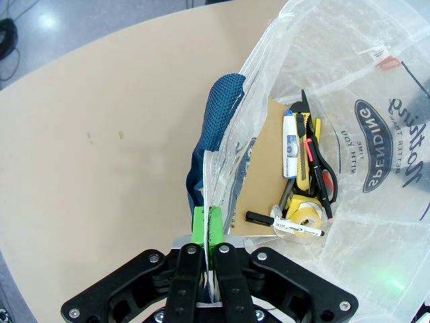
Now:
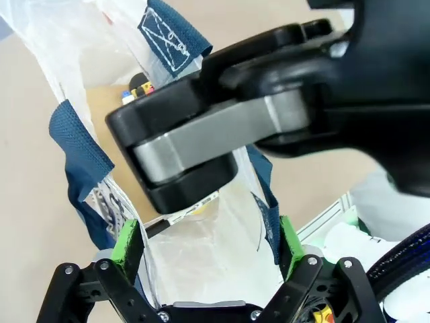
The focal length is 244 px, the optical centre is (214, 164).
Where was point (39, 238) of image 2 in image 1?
[140, 235]
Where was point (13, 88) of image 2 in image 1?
[133, 78]
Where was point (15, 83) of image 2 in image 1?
[135, 73]
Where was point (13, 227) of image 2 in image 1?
[110, 220]
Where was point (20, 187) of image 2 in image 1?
[129, 179]
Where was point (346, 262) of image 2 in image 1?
on the gripper
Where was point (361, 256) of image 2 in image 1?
[426, 286]
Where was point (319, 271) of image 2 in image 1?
on the gripper
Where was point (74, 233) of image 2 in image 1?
[182, 234]
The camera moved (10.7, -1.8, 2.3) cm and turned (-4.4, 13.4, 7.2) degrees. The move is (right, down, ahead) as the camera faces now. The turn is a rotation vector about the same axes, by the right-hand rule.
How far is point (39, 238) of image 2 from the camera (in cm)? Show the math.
In image 1: (140, 235)
Lens distortion: too large to triangulate
Estimated depth ~ 33.5 cm
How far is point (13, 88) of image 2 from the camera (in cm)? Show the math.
In image 1: (133, 78)
Lens distortion: too large to triangulate
Estimated depth ~ 29.9 cm
